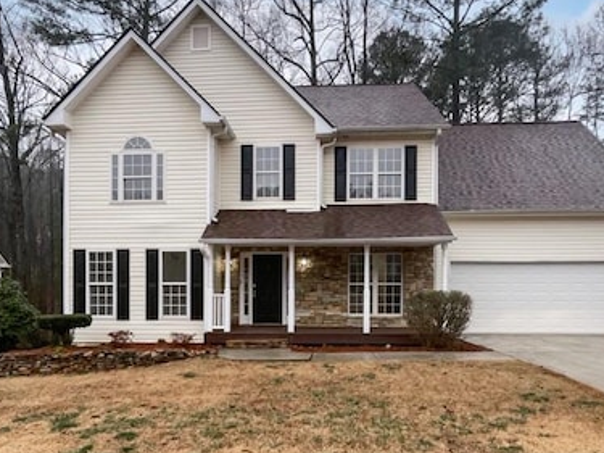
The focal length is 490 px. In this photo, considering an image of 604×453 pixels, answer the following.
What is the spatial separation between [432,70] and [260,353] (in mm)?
16350

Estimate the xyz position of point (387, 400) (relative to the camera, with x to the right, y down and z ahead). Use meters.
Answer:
(1.22, 2.48, 6.79)

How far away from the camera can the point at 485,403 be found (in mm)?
6558

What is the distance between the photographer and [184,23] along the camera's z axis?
1409 cm

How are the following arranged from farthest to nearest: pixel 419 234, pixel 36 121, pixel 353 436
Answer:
pixel 36 121 → pixel 419 234 → pixel 353 436

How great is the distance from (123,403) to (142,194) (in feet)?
23.1

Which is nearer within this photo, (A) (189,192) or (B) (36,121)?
(A) (189,192)

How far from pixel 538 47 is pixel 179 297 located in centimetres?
1851

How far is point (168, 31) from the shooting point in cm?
1393

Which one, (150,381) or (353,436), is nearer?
(353,436)

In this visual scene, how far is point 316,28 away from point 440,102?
6667mm

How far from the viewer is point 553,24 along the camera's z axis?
21840mm

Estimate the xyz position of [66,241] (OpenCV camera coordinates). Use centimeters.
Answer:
(-616, 41, 1294)

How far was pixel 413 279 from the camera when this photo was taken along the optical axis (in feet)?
45.3

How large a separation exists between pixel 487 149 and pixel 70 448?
16.0m

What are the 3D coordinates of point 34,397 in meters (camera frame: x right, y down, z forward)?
(-4.33, 2.79, 7.87)

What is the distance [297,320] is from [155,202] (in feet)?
16.6

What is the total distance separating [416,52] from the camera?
72.2 feet

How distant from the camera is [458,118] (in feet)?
72.0

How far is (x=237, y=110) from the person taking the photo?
14.0m

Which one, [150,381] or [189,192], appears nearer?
[150,381]

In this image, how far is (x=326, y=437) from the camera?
533cm

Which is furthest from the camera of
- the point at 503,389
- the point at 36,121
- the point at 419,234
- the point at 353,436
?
the point at 36,121
